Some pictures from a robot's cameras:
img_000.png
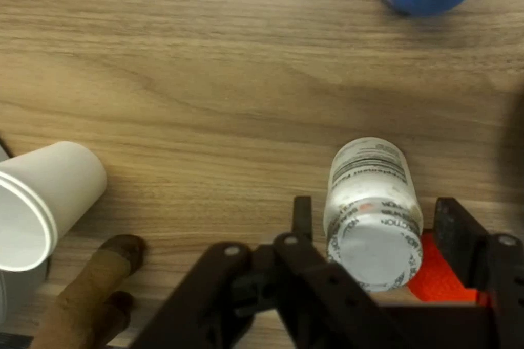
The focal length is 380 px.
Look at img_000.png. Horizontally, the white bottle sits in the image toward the right.
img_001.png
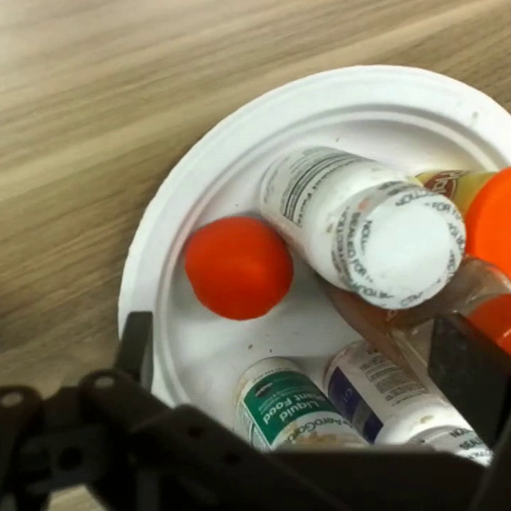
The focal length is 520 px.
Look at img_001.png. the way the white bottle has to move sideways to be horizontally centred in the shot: left.
